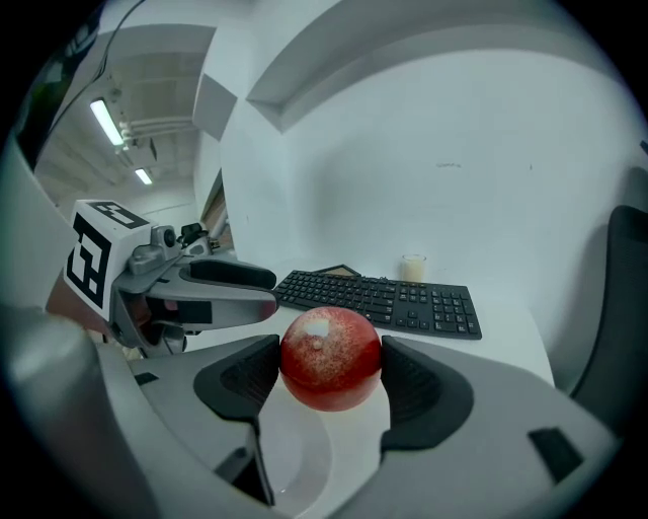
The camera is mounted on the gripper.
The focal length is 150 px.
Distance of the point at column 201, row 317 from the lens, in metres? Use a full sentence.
The distance from the camera to the point at column 201, row 317 is 0.077 m.
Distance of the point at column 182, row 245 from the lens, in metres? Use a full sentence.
The distance from the camera to the point at column 182, row 245 is 1.135 m.
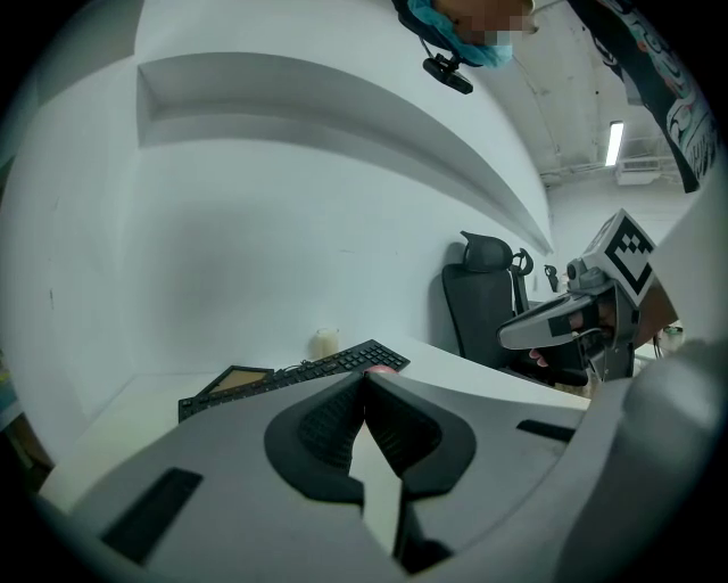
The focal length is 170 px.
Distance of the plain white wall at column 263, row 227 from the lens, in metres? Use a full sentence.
The distance from the camera to the plain white wall at column 263, row 227 is 0.365 m.
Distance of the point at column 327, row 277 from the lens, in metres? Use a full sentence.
The distance from the camera to the point at column 327, row 277 is 0.451 m.
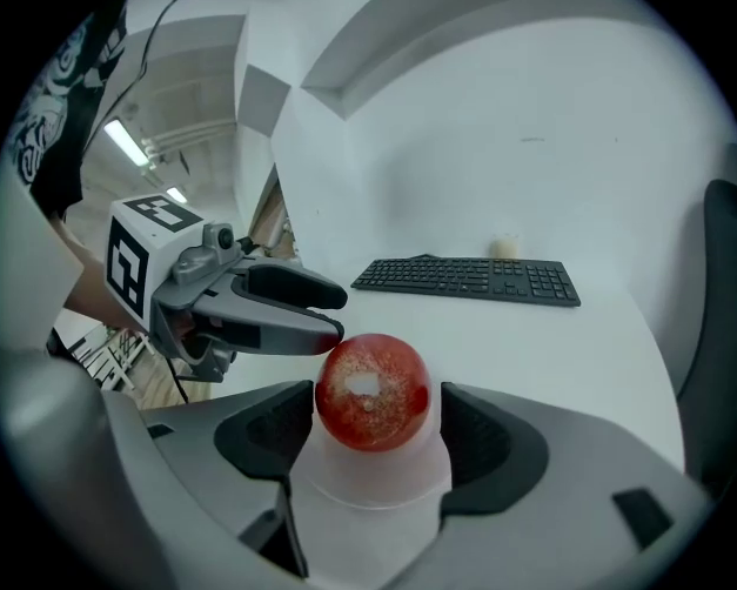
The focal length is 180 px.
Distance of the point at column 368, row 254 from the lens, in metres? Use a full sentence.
The distance from the camera to the point at column 368, row 254 is 0.788 m.
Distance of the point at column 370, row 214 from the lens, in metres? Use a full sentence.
The distance from the camera to the point at column 370, row 214 is 0.694 m.
